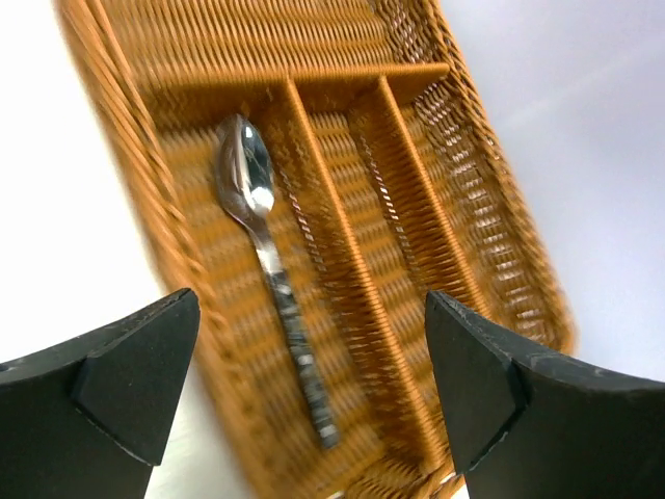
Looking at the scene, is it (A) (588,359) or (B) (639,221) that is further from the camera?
(A) (588,359)

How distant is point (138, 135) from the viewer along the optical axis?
0.626ft

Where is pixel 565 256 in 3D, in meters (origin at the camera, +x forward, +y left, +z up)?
(0.449, -0.267, -0.003)

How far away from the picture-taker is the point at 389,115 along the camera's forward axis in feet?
1.001

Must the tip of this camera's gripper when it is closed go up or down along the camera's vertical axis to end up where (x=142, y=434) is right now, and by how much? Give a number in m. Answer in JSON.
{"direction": "down", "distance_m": 0.030}

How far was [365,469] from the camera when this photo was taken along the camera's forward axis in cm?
26.1

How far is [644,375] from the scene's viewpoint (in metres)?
0.425

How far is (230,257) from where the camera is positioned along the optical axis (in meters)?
0.248

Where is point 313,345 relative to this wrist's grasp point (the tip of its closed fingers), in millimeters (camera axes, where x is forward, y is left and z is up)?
(113, 2, -43)

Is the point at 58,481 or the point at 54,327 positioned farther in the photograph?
the point at 54,327

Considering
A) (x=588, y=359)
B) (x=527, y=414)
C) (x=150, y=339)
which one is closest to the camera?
(x=527, y=414)

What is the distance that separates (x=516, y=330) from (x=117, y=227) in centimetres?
32.9

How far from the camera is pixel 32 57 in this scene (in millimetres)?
226

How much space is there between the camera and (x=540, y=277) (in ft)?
1.155

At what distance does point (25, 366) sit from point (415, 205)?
0.897 ft

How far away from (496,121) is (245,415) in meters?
0.428

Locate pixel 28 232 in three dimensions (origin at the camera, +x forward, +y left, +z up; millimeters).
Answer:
(206, 151, 11)

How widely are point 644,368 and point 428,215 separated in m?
0.320

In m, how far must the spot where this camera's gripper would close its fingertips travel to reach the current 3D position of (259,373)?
0.110

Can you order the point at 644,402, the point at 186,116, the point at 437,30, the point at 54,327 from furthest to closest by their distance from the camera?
1. the point at 437,30
2. the point at 186,116
3. the point at 54,327
4. the point at 644,402

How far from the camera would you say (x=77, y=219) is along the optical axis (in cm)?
21.9

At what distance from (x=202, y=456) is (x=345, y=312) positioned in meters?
0.120

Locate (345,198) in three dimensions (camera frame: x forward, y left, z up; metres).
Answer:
(0.302, -0.015, 0.041)

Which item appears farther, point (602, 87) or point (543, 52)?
point (543, 52)

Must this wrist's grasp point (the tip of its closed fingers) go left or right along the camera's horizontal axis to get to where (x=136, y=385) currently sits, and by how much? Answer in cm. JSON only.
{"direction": "left", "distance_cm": 4.2}

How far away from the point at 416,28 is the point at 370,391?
1.032 ft

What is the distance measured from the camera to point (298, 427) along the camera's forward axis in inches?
9.61
